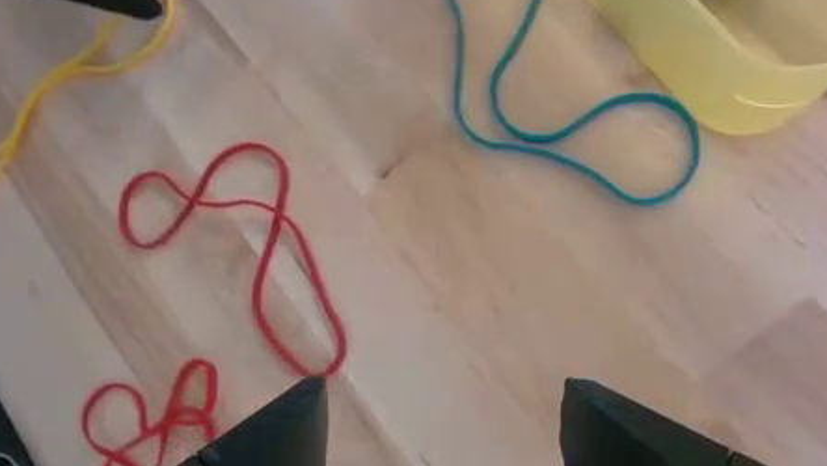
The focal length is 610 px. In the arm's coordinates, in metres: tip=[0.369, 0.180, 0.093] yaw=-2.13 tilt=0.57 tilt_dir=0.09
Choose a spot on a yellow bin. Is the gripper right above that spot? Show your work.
Yellow bin: at (775, 36)
Going straight down, the gripper lands at: (537, 387)
Error right in the image ≈ 0.076 m
Error up in the image ≈ 0.111 m
Image right, in the arm's axes = (cos(yaw), sin(yaw)) = (cos(-2.13), sin(-2.13)) = (-0.531, -0.848)
Image up, in the arm's axes = (-sin(yaw), cos(yaw)) = (0.848, -0.531)
Move = error right × image right + error up × image up = 0.076 × (-0.531, -0.848) + 0.111 × (0.848, -0.531) = (0.054, -0.123) m
Target = tip + move = (0.369, 0.180) + (0.054, -0.123) = (0.423, 0.057) m
Distance to move = √(0.054² + (-0.123)²) = 0.134 m
Lined up (within 0.02 m)? 0.134 ≥ 0.02, so no
